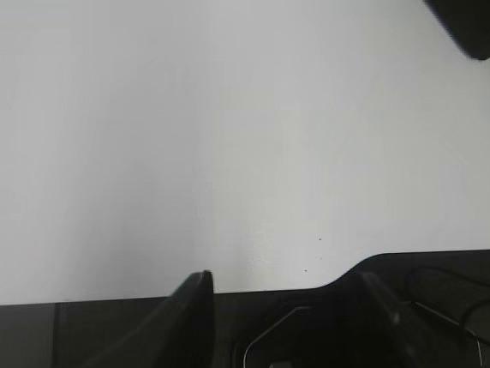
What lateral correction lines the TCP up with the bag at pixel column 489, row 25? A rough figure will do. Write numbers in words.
sixteen centimetres right

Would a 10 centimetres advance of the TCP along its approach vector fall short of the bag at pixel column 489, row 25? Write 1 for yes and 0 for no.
1

